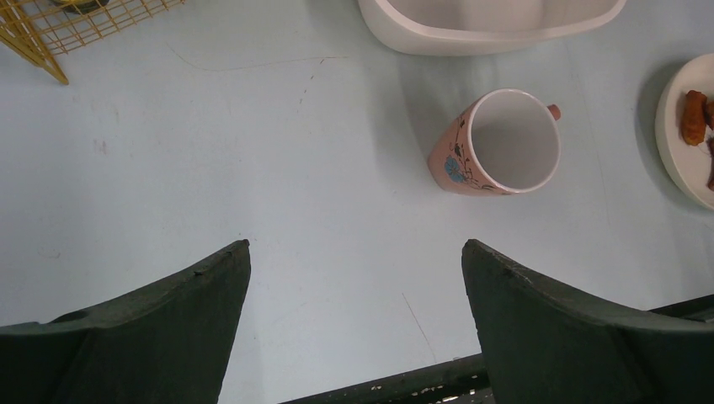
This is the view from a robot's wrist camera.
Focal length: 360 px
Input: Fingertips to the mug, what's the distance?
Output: Approx. 23.1cm
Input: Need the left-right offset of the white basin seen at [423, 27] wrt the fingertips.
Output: 5.3cm right
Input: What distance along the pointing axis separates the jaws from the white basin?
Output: Approx. 21.3cm
